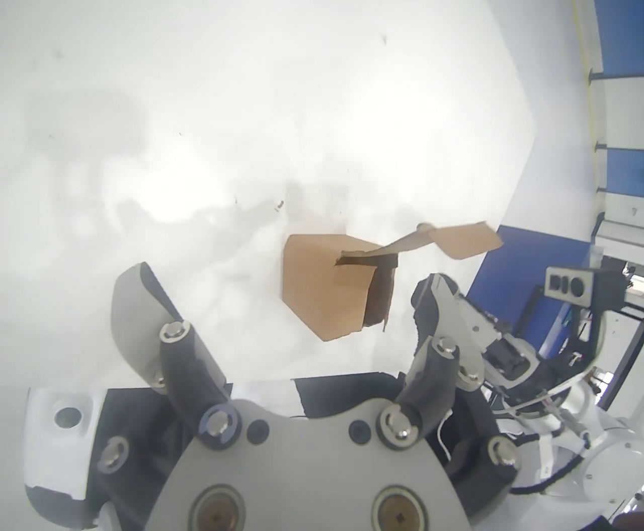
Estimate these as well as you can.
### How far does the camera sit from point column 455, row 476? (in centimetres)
The camera is separated from point column 455, row 476 by 6.2 cm.

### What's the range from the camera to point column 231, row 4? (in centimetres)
The camera is separated from point column 231, row 4 by 16.6 cm.

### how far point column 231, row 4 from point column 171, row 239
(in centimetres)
The actual distance between point column 231, row 4 and point column 171, row 239 is close to 18.7 cm.

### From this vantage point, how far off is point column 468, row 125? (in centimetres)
The camera is separated from point column 468, row 125 by 35.9 cm.

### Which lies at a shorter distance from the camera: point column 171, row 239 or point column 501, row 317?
Comparing point column 171, row 239 and point column 501, row 317, the smaller distance from the camera belongs to point column 171, row 239.

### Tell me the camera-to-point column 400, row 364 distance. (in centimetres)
Seen from the camera, point column 400, row 364 lies at a depth of 48.5 cm.

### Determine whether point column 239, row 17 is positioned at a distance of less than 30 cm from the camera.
Yes

